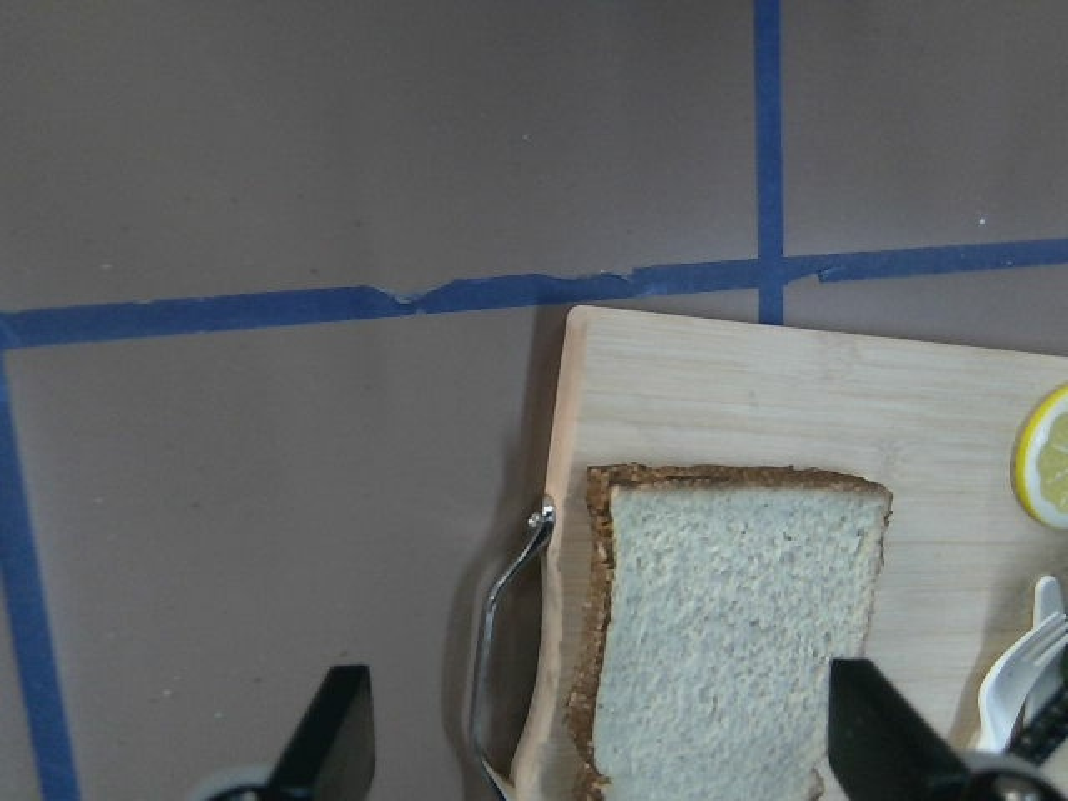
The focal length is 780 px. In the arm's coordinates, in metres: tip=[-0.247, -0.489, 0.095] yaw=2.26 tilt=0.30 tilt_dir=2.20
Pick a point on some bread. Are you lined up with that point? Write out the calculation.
Bread: at (731, 579)
Going straight down, the gripper lands at: (487, 543)
Error right in the image ≈ 0.073 m
Error up in the image ≈ -0.012 m
Image right, in the arm's axes = (cos(yaw), sin(yaw)) = (cos(2.26), sin(2.26)) = (-0.636, 0.772)
Image up, in the arm's axes = (-sin(yaw), cos(yaw)) = (-0.772, -0.636)
Move = error right × image right + error up × image up = 0.073 × (-0.636, 0.772) + (-0.012) × (-0.772, -0.636) = (-0.037, 0.064) m
Goal = tip + move = (-0.247, -0.489) + (-0.037, 0.064) = (-0.284, -0.425) m
Distance to move = √((-0.037)² + 0.064²) = 0.074 m
Lined up (within 0.02 m)? 0.074 ≥ 0.02, so no
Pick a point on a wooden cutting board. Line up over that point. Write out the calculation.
Wooden cutting board: at (921, 418)
Going straight down, the gripper lands at: (487, 543)
Error right in the image ≈ 0.154 m
Error up in the image ≈ 0.033 m
Image right, in the arm's axes = (cos(yaw), sin(yaw)) = (cos(2.26), sin(2.26)) = (-0.636, 0.772)
Image up, in the arm's axes = (-sin(yaw), cos(yaw)) = (-0.772, -0.636)
Move = error right × image right + error up × image up = 0.154 × (-0.636, 0.772) + 0.033 × (-0.772, -0.636) = (-0.123, 0.098) m
Goal = tip + move = (-0.247, -0.489) + (-0.123, 0.098) = (-0.370, -0.391) m
Distance to move = √((-0.123)² + 0.098²) = 0.157 m
Lined up before the move (within 0.02 m)? 0.157 ≥ 0.02, so no
